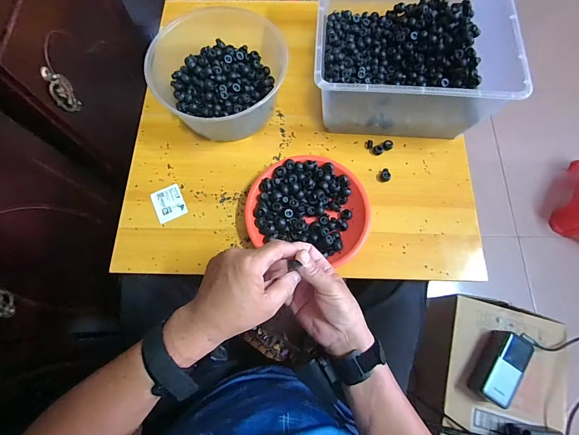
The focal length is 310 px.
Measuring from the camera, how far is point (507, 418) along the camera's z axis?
571 mm

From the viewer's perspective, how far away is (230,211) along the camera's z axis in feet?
1.730

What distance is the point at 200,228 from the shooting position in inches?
20.44

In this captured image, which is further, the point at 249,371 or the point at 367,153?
the point at 367,153

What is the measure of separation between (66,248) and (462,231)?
0.734m

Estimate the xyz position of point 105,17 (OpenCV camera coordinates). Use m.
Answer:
(-0.375, -0.407, 0.636)

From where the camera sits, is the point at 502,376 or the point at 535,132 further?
the point at 535,132

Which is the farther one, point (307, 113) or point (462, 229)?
point (307, 113)

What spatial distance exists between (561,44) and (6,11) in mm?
1987

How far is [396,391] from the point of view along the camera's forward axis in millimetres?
368

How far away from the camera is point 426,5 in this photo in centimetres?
56.4

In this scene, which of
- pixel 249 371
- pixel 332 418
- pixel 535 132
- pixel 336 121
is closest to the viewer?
pixel 332 418

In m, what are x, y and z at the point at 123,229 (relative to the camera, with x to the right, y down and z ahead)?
(-0.275, 0.020, 0.514)

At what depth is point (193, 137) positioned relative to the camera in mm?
571

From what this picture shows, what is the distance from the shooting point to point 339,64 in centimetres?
55.4

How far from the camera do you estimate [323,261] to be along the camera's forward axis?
1.366 ft

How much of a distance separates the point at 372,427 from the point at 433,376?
1.410ft

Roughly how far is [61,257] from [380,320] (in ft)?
1.994

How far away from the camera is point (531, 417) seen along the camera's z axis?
1.882 ft

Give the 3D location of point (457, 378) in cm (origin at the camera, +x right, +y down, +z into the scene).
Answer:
(32.1, 30.6, 59.4)

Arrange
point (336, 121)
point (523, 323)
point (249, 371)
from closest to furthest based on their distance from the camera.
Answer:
point (249, 371) < point (336, 121) < point (523, 323)

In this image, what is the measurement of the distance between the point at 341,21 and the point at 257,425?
2.175ft

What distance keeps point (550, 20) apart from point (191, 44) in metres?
1.712
